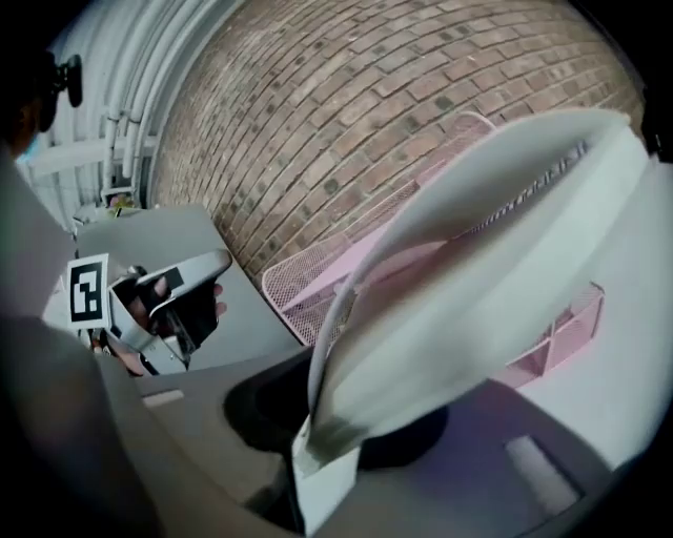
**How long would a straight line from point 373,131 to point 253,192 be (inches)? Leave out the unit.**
16.8

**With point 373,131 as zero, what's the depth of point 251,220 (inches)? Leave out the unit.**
8.7

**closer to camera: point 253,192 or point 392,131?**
point 392,131

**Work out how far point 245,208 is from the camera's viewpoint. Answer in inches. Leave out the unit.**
20.9

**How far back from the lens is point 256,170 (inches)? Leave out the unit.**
18.1

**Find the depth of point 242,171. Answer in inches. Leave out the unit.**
18.9

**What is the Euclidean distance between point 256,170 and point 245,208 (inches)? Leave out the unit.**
5.7

